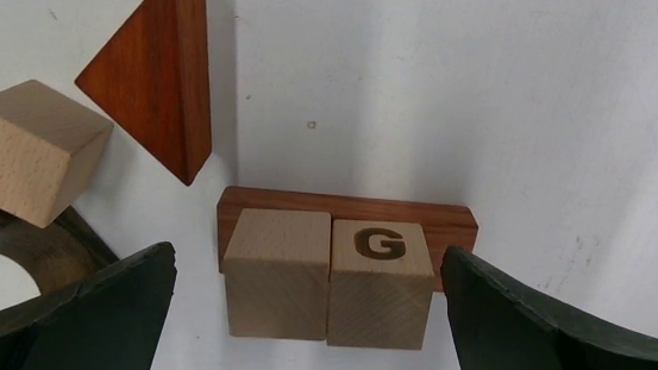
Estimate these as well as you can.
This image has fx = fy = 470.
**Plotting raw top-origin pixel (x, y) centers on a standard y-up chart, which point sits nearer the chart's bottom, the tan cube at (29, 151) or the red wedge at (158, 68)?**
the red wedge

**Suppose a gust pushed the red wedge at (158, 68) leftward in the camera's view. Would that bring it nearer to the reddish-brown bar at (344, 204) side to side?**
no

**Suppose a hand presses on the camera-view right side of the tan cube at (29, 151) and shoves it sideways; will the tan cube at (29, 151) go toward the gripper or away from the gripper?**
away from the gripper

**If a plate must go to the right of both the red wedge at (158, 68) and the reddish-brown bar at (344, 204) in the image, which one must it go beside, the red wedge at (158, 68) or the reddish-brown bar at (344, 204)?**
the reddish-brown bar

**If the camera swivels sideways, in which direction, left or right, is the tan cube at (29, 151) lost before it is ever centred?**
right

